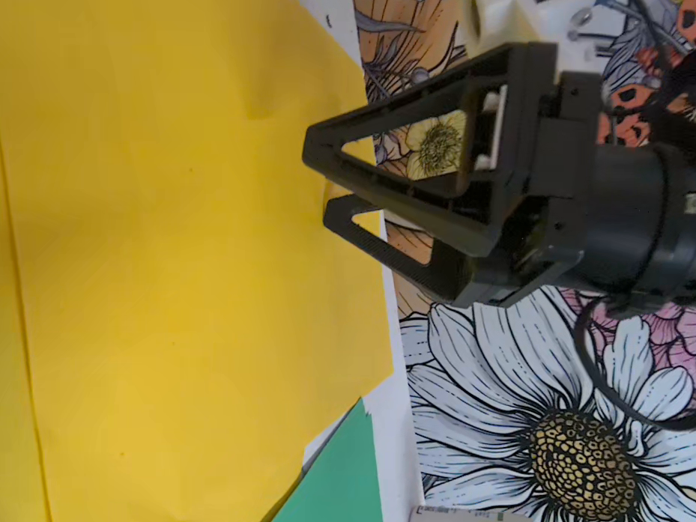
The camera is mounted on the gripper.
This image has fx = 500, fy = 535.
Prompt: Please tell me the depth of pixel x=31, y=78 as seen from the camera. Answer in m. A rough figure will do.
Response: 0.11 m.

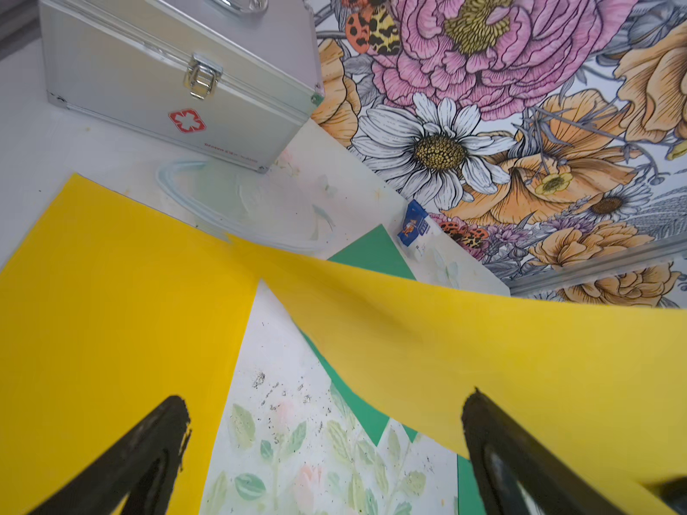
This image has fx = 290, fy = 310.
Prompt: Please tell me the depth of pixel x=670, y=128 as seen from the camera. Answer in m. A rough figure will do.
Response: 0.52 m.

